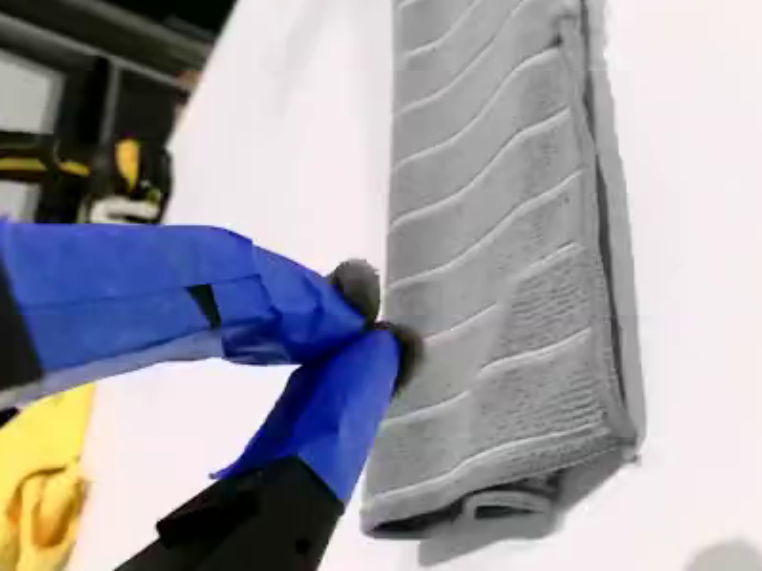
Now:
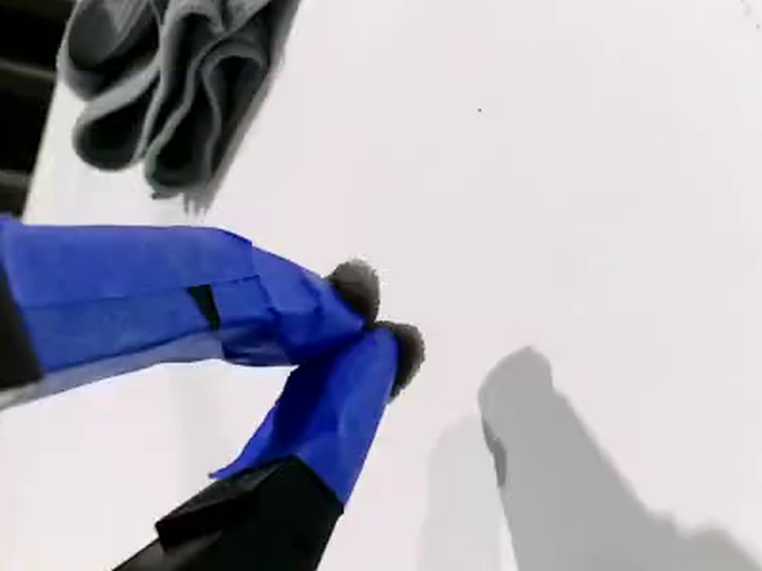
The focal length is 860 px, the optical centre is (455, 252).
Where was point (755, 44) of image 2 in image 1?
out of view
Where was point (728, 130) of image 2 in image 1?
out of view
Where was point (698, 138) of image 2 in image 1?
out of view
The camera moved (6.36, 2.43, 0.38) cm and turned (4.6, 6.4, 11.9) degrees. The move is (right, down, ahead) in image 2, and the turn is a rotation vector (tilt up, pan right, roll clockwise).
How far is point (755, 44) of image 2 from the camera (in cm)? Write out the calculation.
In image 1: out of view, so can't triangulate
Depth by eye ≈ 11.6 cm
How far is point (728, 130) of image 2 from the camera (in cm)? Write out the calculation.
In image 1: out of view, so can't triangulate
Depth by eye ≈ 11.8 cm
